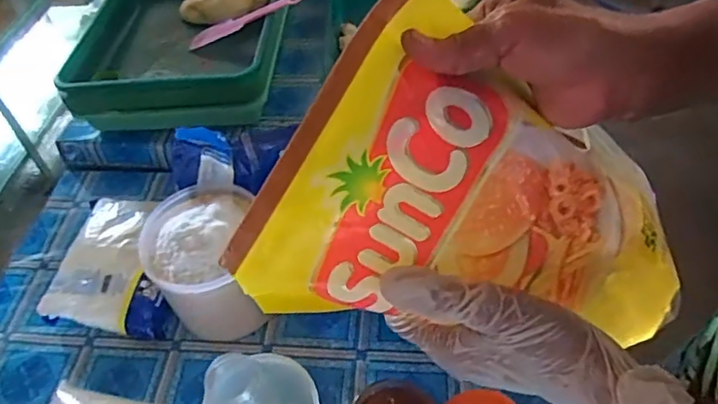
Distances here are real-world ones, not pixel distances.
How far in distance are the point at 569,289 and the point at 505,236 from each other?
58 mm

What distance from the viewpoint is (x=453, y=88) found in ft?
1.014

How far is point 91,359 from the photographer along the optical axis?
58.5 cm

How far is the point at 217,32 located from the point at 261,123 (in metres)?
0.165

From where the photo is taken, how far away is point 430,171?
1.046 ft

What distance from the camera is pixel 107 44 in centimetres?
82.8

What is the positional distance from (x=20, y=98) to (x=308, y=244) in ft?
5.932

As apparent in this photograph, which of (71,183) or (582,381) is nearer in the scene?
(582,381)

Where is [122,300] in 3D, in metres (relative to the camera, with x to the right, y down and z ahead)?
(-0.246, 0.102, 0.585)

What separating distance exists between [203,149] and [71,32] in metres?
1.507

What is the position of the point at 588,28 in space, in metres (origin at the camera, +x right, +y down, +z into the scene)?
(0.111, -0.084, 0.278)

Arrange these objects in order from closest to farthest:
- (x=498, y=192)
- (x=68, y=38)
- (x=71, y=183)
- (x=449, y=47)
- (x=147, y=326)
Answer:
(x=449, y=47)
(x=498, y=192)
(x=147, y=326)
(x=71, y=183)
(x=68, y=38)

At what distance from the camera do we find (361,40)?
0.303 m

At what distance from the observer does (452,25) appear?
0.305 metres

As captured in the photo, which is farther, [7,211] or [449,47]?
[7,211]

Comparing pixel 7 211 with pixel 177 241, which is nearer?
pixel 177 241

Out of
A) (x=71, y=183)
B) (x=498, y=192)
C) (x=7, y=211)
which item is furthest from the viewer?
(x=7, y=211)

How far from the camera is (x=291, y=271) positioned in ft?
1.043

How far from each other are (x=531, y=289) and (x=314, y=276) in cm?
13.6

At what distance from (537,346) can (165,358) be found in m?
0.406

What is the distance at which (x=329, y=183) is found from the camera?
0.307m

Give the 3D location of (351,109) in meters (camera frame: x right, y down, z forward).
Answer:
(-0.004, -0.051, 0.311)

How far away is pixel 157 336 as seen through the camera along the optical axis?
0.592 m
